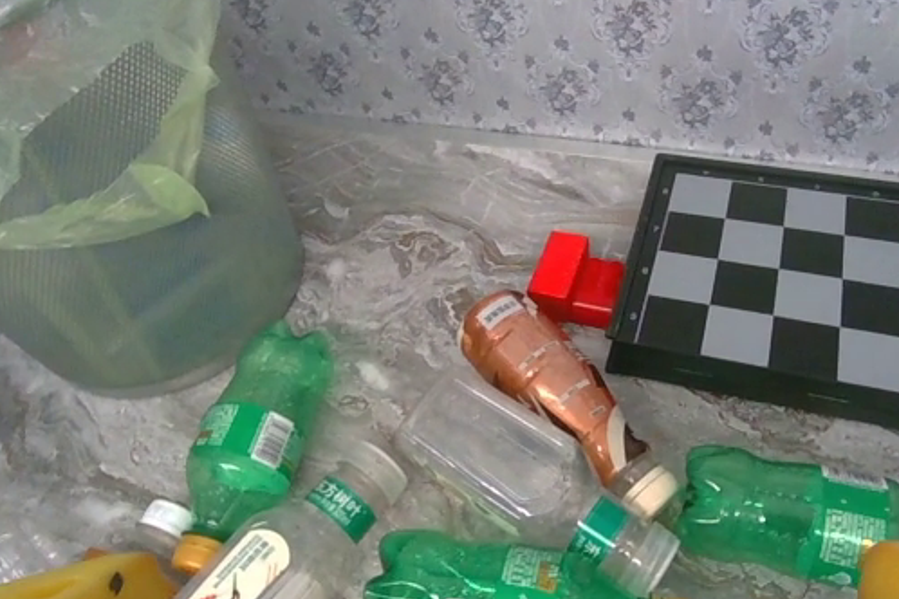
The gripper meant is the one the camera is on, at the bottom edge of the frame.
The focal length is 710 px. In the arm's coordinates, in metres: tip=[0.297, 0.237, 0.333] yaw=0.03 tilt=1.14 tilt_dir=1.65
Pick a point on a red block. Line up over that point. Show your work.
Red block: pixel (573, 287)
Where the gripper would land: below the image
Offset right in the image ≈ 0.013 m
Offset up in the image ≈ 0.300 m
Image right, in the arm's axes = (cos(yaw), sin(yaw)) = (cos(0.03), sin(0.03)) = (1.000, 0.030)
Image up, in the arm's axes = (-sin(yaw), cos(yaw)) = (-0.030, 1.000)
Move = offset right × image right + offset up × image up = 0.013 × (1.000, 0.030) + 0.300 × (-0.030, 1.000) = (0.004, 0.300) m
Target = tip + move = (0.297, 0.237) + (0.004, 0.300) = (0.301, 0.537) m
Length of the move = √(0.004² + 0.300²) = 0.300 m
Lined up to begin with (within 0.02 m)? 0.300 ≥ 0.02, so no
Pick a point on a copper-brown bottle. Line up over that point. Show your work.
Copper-brown bottle: pixel (509, 341)
Where the gripper would land: below the image
Offset right in the image ≈ -0.028 m
Offset up in the image ≈ 0.232 m
Image right, in the arm's axes = (cos(yaw), sin(yaw)) = (cos(0.03), sin(0.03)) = (1.000, 0.030)
Image up, in the arm's axes = (-sin(yaw), cos(yaw)) = (-0.030, 1.000)
Move = offset right × image right + offset up × image up = -0.028 × (1.000, 0.030) + 0.232 × (-0.030, 1.000) = (-0.035, 0.231) m
Target = tip + move = (0.297, 0.237) + (-0.035, 0.231) = (0.262, 0.468) m
Length of the move = √((-0.035)² + 0.231²) = 0.234 m
Lined up to begin with (within 0.02 m)? 0.234 ≥ 0.02, so no
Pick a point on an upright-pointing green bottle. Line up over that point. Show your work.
Upright-pointing green bottle: pixel (244, 459)
Where the gripper would land: below the image
Offset right in the image ≈ -0.184 m
Offset up in the image ≈ 0.167 m
Image right, in the arm's axes = (cos(yaw), sin(yaw)) = (cos(0.03), sin(0.03)) = (1.000, 0.030)
Image up, in the arm's axes = (-sin(yaw), cos(yaw)) = (-0.030, 1.000)
Move = offset right × image right + offset up × image up = -0.184 × (1.000, 0.030) + 0.167 × (-0.030, 1.000) = (-0.189, 0.161) m
Target = tip + move = (0.297, 0.237) + (-0.189, 0.161) = (0.108, 0.398) m
Length of the move = √((-0.189)² + 0.161²) = 0.248 m
Lined up to begin with (within 0.02 m)? 0.248 ≥ 0.02, so no
